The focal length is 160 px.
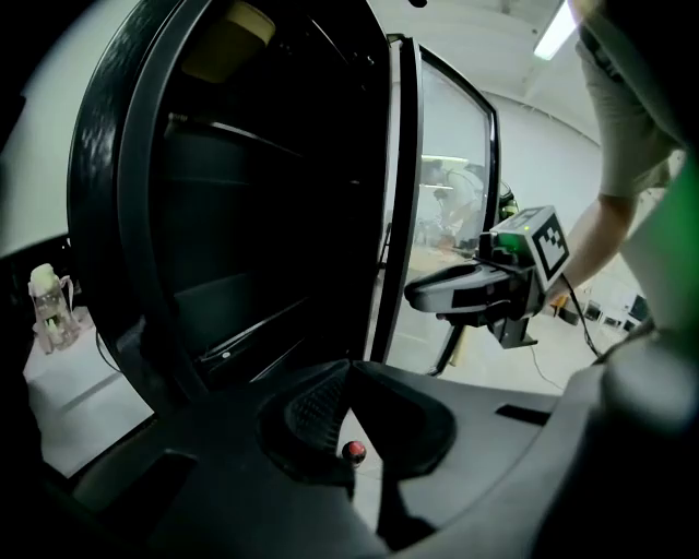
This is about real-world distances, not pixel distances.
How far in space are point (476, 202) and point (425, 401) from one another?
0.582m

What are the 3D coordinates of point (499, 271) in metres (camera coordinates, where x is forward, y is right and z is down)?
(0.147, 0.167, -0.010)

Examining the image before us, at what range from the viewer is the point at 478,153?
341 millimetres

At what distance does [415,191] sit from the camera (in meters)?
0.263

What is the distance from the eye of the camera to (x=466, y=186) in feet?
1.314

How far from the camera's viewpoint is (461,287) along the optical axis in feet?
0.465

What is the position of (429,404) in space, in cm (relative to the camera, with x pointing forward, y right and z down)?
(5.4, 3.2, 5.1)

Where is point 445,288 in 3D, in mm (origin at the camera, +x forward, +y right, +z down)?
(147, 92, 8)

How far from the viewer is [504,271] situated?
0.470 feet

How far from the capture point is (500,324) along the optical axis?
15.4 cm

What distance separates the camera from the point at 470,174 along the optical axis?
37.9 cm

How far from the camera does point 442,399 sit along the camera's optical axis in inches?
2.12

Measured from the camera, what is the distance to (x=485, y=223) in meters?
0.421
